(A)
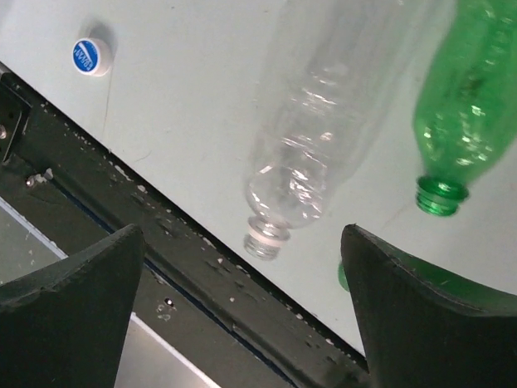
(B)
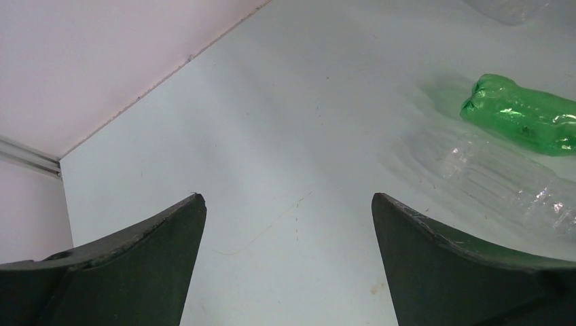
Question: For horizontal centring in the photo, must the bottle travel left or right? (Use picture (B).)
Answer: Left

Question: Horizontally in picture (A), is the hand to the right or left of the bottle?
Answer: Left

